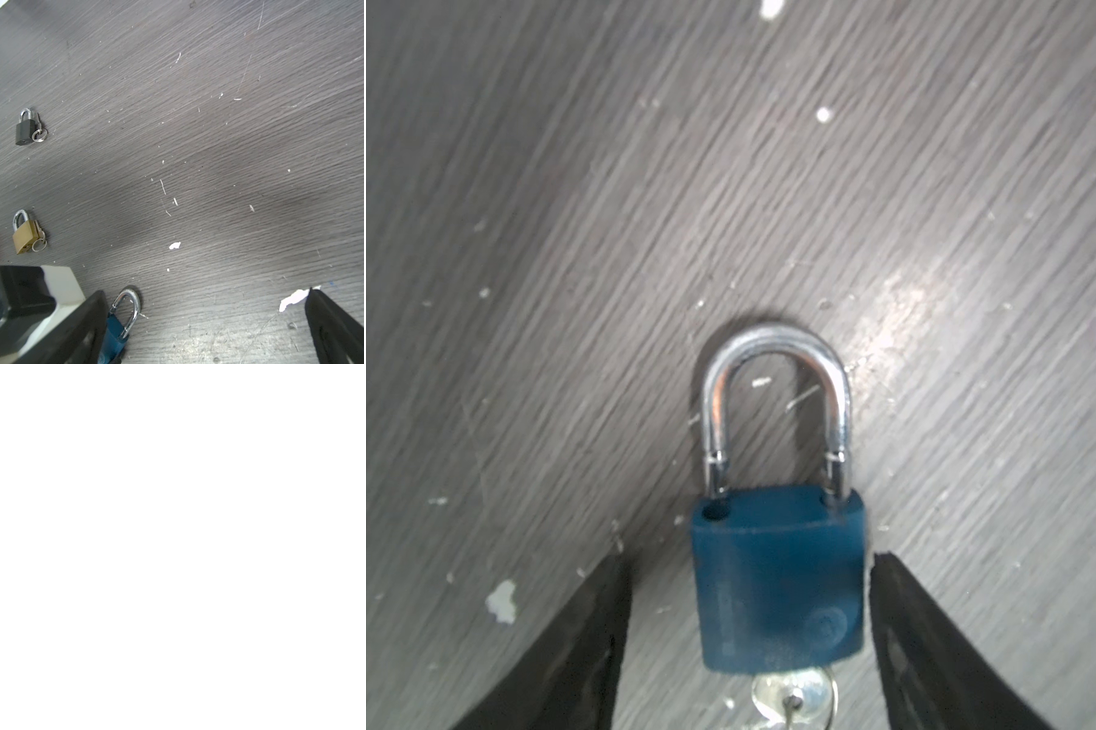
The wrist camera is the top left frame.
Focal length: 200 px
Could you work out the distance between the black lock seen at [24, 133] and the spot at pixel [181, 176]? 259 millimetres.
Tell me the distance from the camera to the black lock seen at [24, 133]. 328 millimetres.
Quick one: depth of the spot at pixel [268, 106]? 177 millimetres.
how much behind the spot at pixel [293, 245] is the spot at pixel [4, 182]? 201 millimetres.
